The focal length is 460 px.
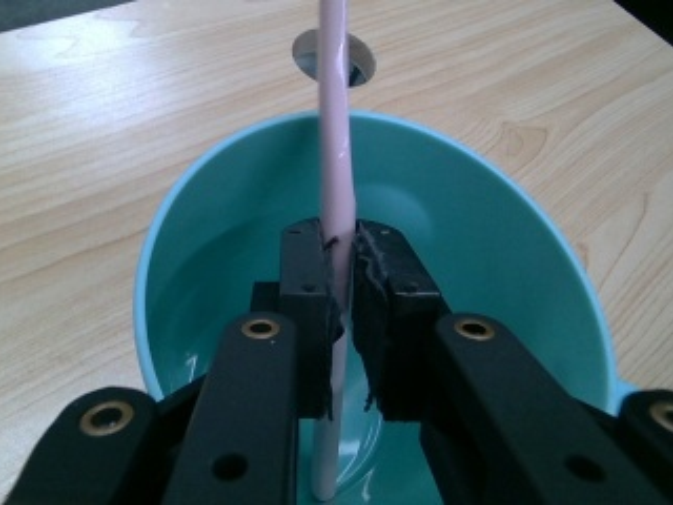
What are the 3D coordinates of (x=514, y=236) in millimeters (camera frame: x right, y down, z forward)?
(39, -4, 107)

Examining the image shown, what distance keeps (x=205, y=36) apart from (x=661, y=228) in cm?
27.2

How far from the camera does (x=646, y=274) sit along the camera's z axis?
0.25 metres

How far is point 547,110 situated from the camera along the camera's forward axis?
0.954 ft

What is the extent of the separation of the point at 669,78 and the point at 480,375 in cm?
37.6

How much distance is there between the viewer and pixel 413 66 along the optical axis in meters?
0.28

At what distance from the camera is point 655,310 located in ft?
0.78

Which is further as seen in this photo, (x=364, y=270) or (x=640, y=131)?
(x=640, y=131)

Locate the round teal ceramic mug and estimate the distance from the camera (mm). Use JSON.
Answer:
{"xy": [499, 274], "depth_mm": 113}

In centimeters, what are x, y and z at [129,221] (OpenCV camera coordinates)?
(-8.7, -1.3, 18.4)

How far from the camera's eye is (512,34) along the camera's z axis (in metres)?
0.32

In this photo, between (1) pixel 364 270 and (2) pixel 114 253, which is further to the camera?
(2) pixel 114 253

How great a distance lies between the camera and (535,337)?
104mm

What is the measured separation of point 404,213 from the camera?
124 millimetres

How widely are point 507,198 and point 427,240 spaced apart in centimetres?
2.7

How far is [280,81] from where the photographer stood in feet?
0.81

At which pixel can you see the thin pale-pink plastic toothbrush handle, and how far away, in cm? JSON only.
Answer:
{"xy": [335, 135], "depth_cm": 8.9}

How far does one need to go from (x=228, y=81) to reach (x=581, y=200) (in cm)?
20.0

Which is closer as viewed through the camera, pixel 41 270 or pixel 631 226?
pixel 41 270
